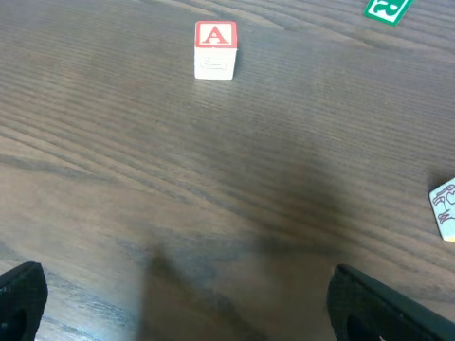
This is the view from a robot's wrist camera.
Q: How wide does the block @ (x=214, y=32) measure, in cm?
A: My estimate is 2.9 cm.
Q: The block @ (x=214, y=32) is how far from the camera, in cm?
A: I'd estimate 22.2 cm.
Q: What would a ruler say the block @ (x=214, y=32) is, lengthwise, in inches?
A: I'd put the block @ (x=214, y=32) at 1.6 in.
